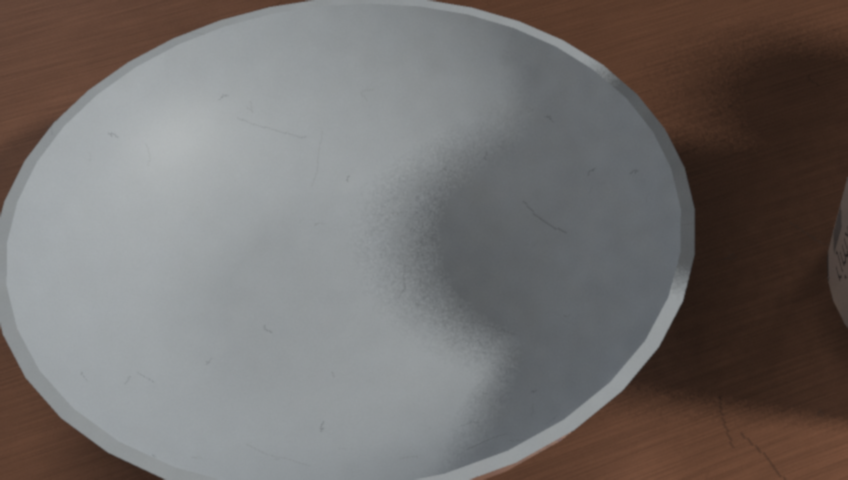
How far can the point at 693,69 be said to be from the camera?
379 mm

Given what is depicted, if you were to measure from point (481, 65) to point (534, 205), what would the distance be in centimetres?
4.1

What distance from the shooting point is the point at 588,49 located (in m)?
0.387

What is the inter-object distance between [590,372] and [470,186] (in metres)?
0.076

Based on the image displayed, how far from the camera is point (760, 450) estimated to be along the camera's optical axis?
0.949 ft

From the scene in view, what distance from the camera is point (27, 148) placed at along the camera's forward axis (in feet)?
1.200

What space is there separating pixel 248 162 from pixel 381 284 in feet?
0.172

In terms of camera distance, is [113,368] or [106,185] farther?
[106,185]

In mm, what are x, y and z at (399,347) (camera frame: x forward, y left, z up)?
(308, 6, -25)

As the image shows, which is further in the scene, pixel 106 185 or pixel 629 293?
pixel 106 185

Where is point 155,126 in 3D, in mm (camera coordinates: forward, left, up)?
(335, 68, 29)

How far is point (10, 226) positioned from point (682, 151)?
0.570 feet

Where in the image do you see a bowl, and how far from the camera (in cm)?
[345,246], 33.0 cm

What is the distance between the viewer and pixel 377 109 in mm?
350

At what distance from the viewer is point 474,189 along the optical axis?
340mm

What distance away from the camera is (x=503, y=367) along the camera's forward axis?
30.2 cm

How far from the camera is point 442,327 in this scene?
31.1cm
